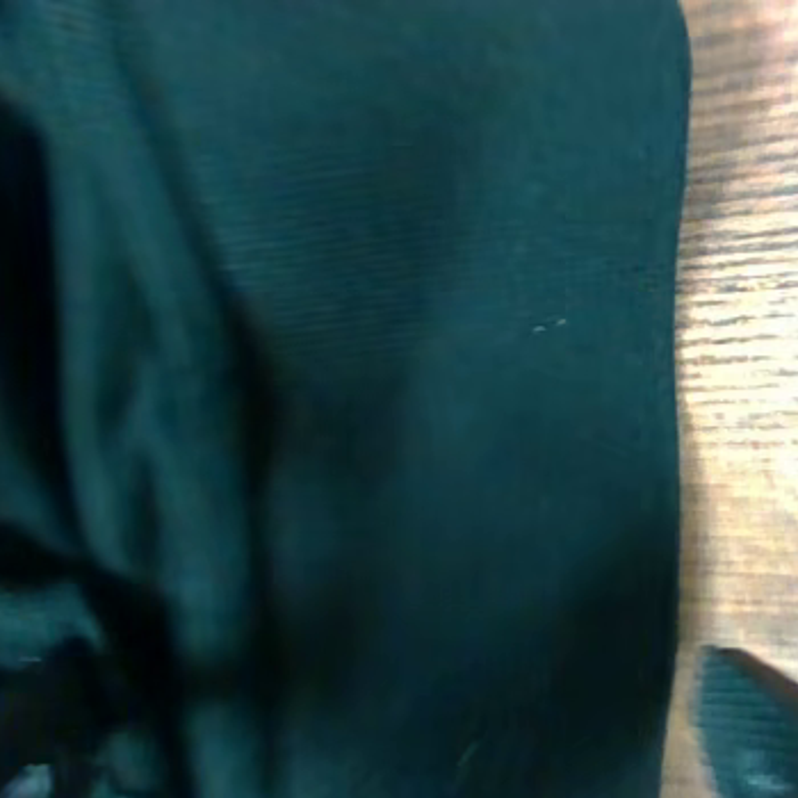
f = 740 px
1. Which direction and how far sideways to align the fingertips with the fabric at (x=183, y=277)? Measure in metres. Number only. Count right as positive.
-0.036
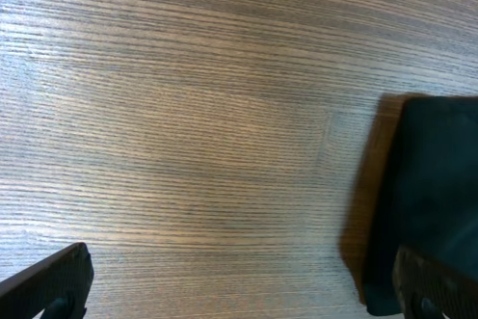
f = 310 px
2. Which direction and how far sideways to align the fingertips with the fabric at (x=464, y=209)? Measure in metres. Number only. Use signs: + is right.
0.157
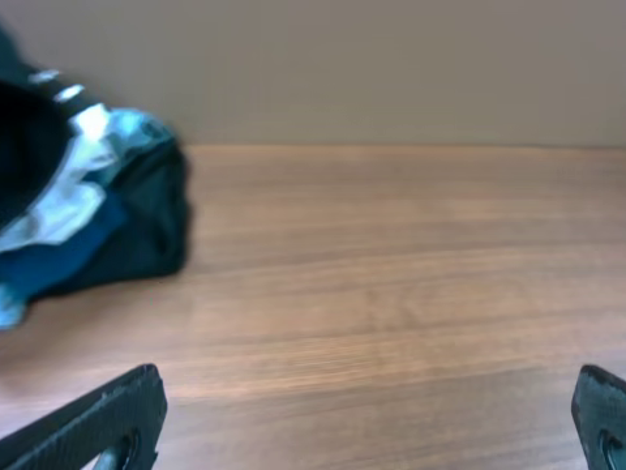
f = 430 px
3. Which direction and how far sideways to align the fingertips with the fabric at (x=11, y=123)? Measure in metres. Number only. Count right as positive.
-0.270
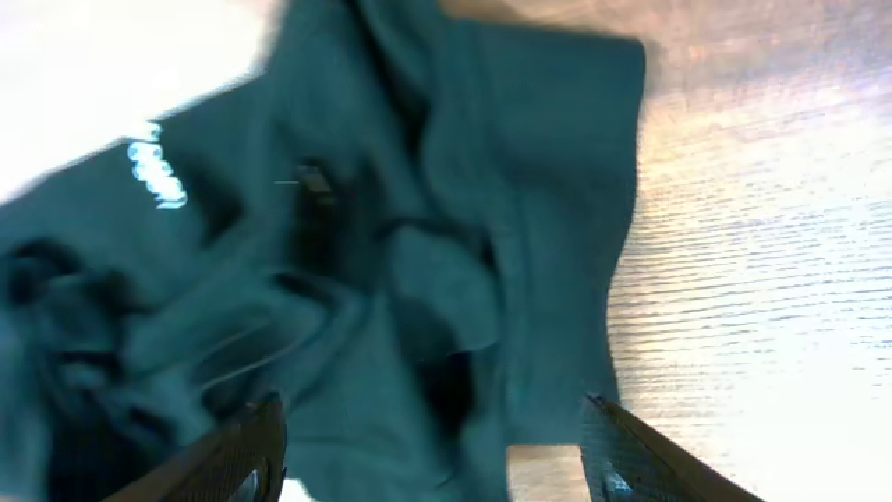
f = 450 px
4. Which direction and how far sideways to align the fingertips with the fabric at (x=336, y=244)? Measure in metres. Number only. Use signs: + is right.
-0.050
